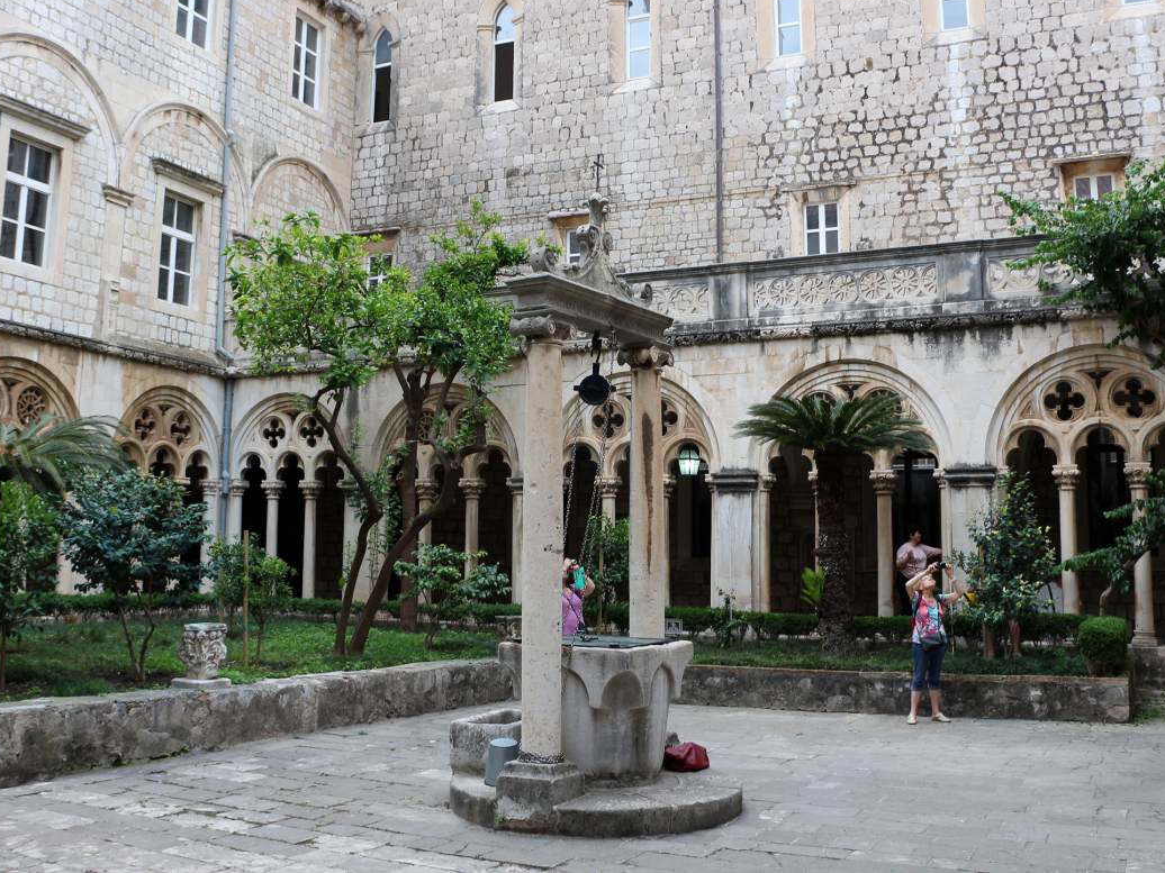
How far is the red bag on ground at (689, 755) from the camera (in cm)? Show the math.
Endpoints: (663, 760), (709, 758)
Real size ~ 28.4 cm
Apparent size = sqrt((709 - 663)**2 + (760 - 758)**2) = 46 px
Focal length ~ 1230 px
Depth = focal length * real size / apparent size = 1230 * 28.4 / 46 = 759.4 cm
